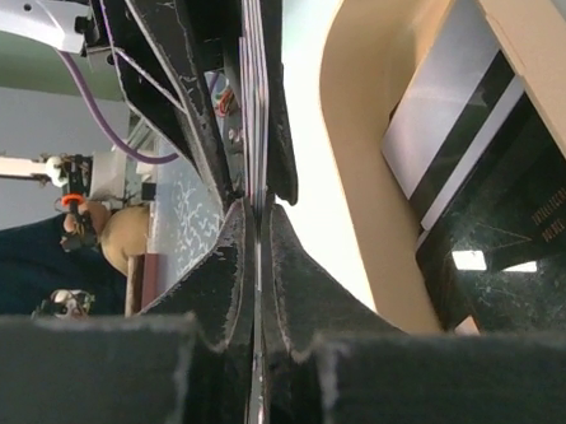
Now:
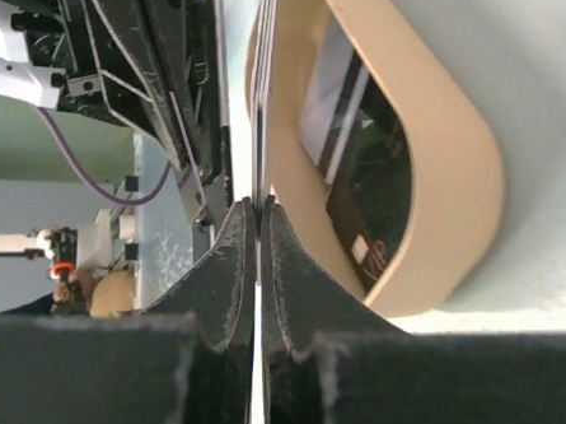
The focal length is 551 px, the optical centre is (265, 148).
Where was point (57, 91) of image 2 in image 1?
[81, 37]
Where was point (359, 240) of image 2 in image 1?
[468, 321]
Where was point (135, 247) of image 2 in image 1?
[153, 187]
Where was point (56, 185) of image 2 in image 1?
[72, 99]
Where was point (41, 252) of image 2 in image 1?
[49, 179]
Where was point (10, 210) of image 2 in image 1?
[25, 121]
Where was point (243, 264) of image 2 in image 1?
on the gripper
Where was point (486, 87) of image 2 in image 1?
out of view
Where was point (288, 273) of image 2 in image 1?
on the gripper
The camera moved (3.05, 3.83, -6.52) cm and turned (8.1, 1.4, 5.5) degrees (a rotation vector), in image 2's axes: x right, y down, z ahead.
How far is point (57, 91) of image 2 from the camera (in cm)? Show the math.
In image 1: (81, 37)
Lens distortion: small
Without the rotation = (81, 37) rotated by (-8.1, -1.4, -5.5) degrees = (63, 134)
Parallax in y = 134 - 91 = 43 px
Pixels from centre = 134 - 148 = -14 px
Depth = (focal length · move down - pixels from centre · move ahead) / parallax = (551 · 3.83 - (-14) · (-6.52)) / 43 = (2110.33 - 91.28) / 43 = 2019.05 / 43 = 47.0 cm
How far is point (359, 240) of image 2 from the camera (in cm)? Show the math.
In image 1: (468, 321)
Lens distortion: small
Without the rotation = (468, 321) rotated by (-8.1, -1.4, -5.5) degrees = (483, 388)
Parallax in y = 388 - 240 = 148 px
Pixels from centre = 388 - 148 = 240 px
Depth = (focal length · move down - pixels from centre · move ahead) / parallax = (551 · 3.83 - 240 · (-6.52)) / 148 = (2110.33 - (-1564.8)) / 148 = 3675.13 / 148 = 24.8 cm
